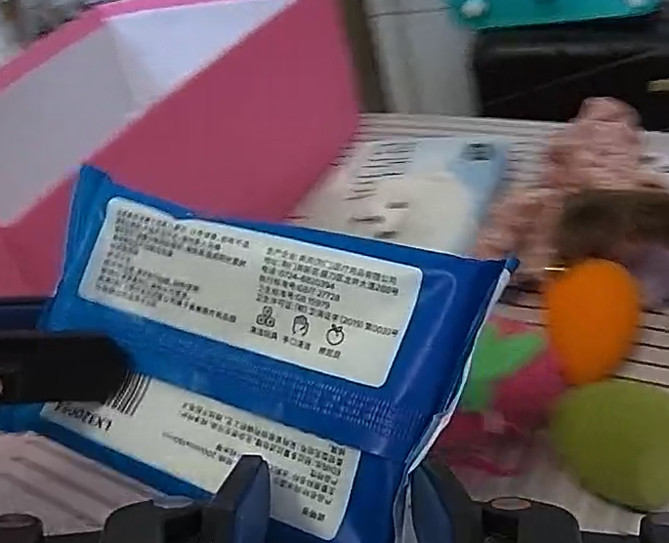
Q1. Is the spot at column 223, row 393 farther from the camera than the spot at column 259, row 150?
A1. Nope

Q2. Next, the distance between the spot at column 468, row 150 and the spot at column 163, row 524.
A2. 33 cm

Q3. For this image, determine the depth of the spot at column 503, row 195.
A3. 39 cm

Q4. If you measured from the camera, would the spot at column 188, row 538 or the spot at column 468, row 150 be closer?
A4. The spot at column 188, row 538

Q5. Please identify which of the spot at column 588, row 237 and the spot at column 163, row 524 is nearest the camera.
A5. The spot at column 163, row 524

